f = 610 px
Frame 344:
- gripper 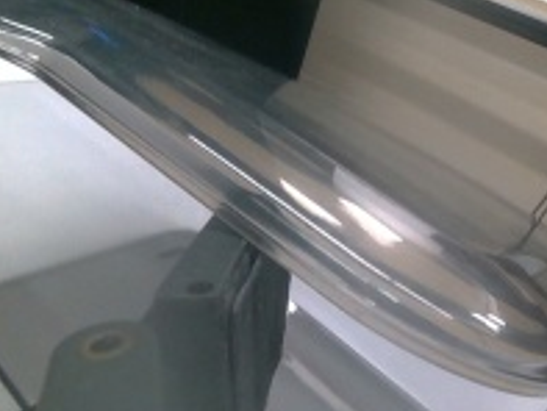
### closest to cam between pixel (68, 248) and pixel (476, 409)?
Pixel (476, 409) is closest.

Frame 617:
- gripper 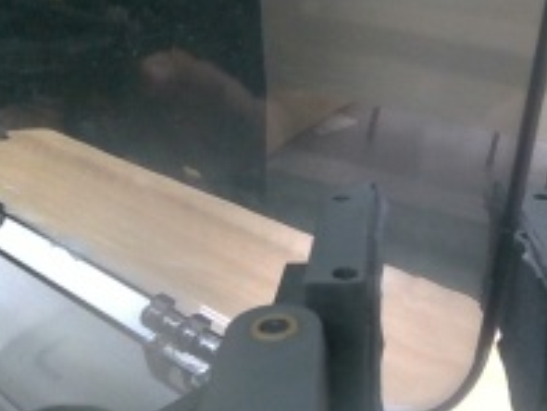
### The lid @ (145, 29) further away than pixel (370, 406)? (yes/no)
Yes.

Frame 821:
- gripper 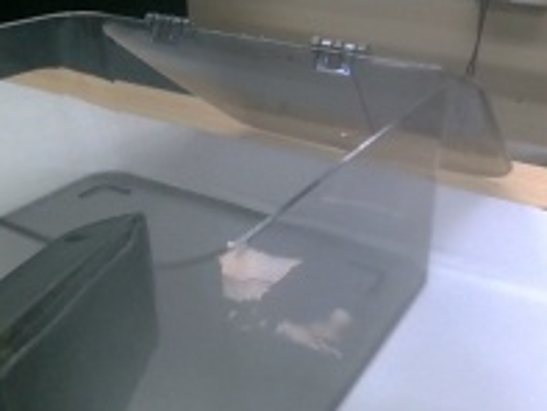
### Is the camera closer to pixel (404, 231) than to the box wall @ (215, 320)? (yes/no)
No.

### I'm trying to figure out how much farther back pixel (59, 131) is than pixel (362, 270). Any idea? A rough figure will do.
I'd say 16cm.

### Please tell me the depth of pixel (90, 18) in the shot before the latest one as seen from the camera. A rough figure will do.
Around 18cm.

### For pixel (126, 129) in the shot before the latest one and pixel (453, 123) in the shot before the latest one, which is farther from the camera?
I'd go with pixel (126, 129) in the shot before the latest one.

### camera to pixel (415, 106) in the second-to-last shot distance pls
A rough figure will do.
I'd estimate 9cm.

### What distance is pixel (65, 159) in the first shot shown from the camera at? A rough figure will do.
Close to 29cm.

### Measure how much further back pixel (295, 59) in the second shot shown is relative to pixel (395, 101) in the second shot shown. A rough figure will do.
Estimated 2cm.

